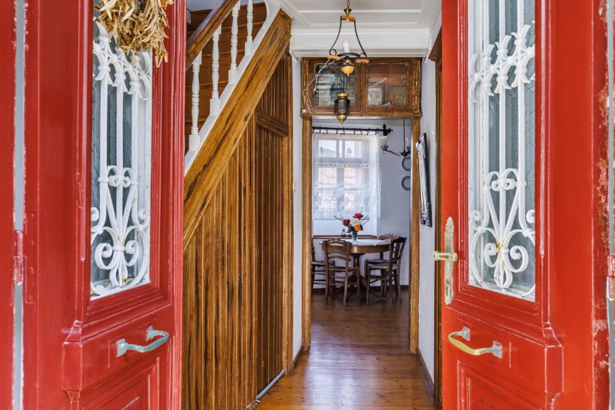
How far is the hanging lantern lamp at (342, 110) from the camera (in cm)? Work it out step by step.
Endpoints: (342, 92), (342, 124)
Real span ≈ 25.0 cm
Apparent span = 124 − 92 = 32 px
Focal length ≈ 430 px
Depth = focal length × real span ÷ apparent span = 430 × 25.0 ÷ 32 = 335.9 cm
